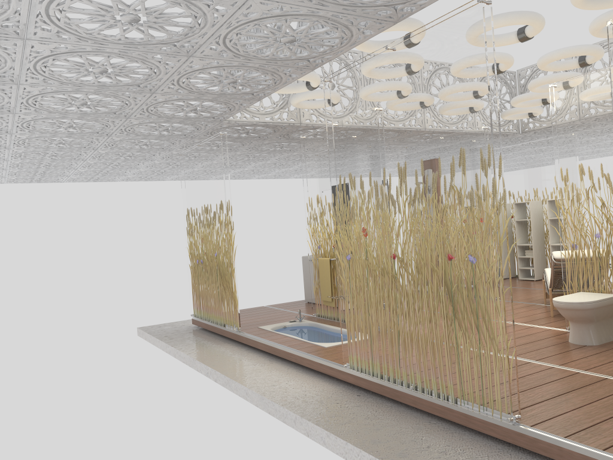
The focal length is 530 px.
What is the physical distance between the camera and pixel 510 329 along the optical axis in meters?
3.26

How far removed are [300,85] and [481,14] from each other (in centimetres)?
366

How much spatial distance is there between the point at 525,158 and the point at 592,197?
5.24 metres

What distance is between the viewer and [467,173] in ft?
11.1

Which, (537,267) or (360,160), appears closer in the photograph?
(360,160)

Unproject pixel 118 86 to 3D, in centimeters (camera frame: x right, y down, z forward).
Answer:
(-184, -140, 518)

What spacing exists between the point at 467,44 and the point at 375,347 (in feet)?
7.83

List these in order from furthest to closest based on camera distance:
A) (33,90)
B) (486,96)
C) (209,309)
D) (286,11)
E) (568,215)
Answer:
(209,309) → (568,215) → (33,90) → (286,11) → (486,96)

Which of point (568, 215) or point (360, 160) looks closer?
point (360, 160)

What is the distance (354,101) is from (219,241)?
3.44 m

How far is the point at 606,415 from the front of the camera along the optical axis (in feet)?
10.7

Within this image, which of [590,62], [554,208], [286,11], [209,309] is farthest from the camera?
[554,208]

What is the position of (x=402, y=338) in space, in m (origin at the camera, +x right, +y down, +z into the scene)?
(0.73, 0.83, 4.04)

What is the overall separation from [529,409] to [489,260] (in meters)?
1.05

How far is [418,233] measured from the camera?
12.5 ft

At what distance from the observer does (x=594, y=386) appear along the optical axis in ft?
12.5

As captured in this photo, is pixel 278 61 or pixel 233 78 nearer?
pixel 278 61

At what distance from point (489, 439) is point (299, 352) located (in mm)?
2433

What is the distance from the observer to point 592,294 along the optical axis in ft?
17.1

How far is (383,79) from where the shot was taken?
4.03 metres

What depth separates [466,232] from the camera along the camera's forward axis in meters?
3.43

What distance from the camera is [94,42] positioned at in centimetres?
401

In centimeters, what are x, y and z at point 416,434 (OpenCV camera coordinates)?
(75, 139, 360)
